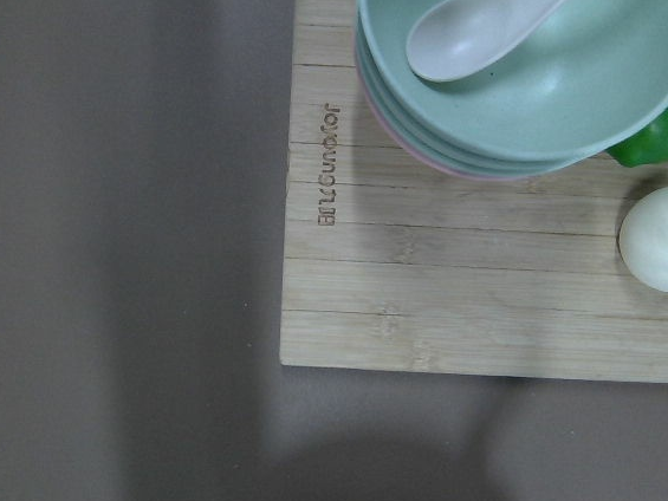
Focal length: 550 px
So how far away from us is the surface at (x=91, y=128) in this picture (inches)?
13.0 inches
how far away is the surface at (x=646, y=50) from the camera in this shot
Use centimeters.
23.0 centimeters
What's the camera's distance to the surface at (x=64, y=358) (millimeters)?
339 millimeters
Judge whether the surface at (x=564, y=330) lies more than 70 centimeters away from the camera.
no
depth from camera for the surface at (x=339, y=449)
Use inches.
13.4 inches
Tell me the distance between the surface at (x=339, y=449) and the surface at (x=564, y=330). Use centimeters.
15.3 centimeters
